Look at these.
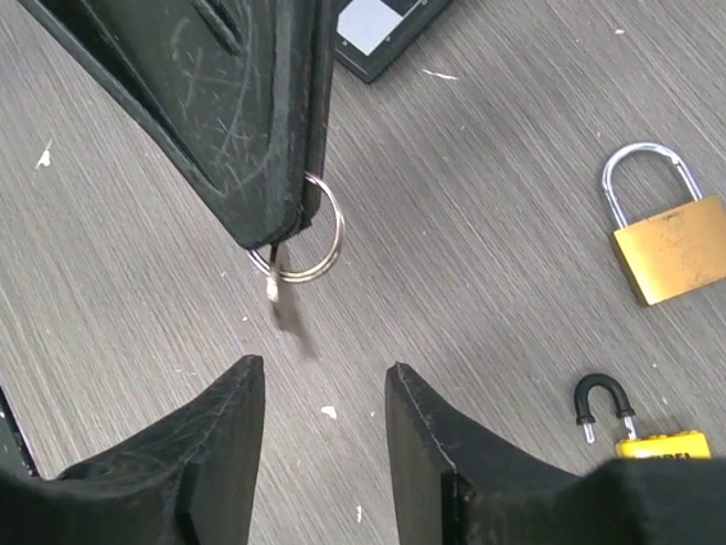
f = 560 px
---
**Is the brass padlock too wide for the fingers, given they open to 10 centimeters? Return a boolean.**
False

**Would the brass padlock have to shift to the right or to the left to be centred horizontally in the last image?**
Left.

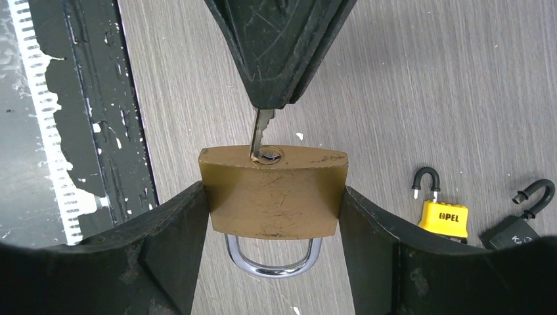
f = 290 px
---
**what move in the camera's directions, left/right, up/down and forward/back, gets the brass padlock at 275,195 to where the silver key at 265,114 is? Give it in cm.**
0.4 centimeters left, then 3.4 centimeters up, then 1.9 centimeters back.

